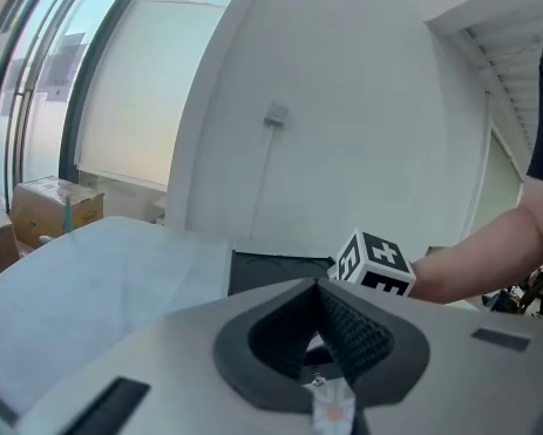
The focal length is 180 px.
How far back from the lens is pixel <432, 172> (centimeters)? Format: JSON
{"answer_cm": 87.0}

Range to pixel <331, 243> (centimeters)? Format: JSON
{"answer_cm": 91.0}

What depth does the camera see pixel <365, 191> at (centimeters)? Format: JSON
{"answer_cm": 84.6}

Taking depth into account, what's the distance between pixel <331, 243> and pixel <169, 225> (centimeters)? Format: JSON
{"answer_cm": 78.3}

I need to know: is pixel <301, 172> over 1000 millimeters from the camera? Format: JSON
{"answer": false}

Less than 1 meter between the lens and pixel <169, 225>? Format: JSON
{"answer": true}

